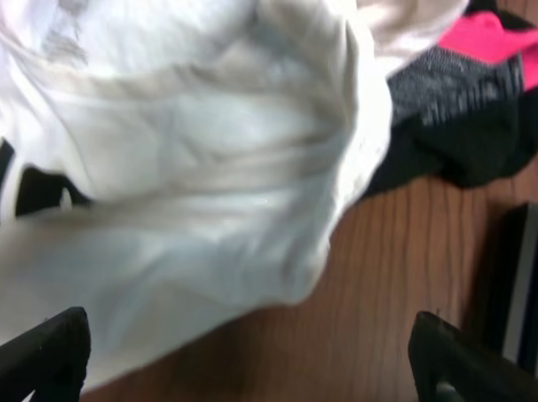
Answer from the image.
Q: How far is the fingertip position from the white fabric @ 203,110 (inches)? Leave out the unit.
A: 3.6
